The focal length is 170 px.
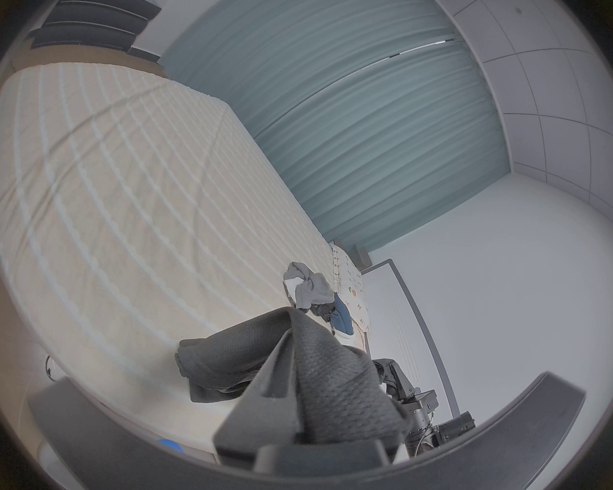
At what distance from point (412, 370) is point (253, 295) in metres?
1.028

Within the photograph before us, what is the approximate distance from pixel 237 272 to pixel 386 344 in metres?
1.106

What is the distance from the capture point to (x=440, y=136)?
124.3cm

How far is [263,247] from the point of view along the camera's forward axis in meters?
0.645

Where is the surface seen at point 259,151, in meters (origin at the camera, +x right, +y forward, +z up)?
(-0.348, 1.145, 0.688)

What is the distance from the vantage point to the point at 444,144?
1.275m

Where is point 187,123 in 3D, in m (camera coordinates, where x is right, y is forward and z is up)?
(-0.484, 0.519, 0.491)

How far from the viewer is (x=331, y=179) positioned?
1.578 meters

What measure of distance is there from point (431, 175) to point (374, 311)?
1.447 metres

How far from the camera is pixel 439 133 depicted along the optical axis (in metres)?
1.231

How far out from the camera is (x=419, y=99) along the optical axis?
1098 millimetres

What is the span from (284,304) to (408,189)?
5.487 ft

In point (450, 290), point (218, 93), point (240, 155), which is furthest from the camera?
point (218, 93)

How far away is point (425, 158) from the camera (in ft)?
4.526

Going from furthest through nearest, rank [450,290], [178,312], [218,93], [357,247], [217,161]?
1. [357,247]
2. [218,93]
3. [450,290]
4. [217,161]
5. [178,312]

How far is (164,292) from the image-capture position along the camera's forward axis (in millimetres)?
265

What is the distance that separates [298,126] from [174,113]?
1.128m

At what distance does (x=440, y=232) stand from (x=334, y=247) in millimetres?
1129

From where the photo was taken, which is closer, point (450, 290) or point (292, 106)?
point (450, 290)

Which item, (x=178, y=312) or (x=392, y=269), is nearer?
(x=178, y=312)

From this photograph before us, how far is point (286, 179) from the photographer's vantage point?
160.3 centimetres

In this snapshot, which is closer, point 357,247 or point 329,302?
point 329,302

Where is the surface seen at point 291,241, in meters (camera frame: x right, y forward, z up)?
(-0.080, 0.896, 0.020)
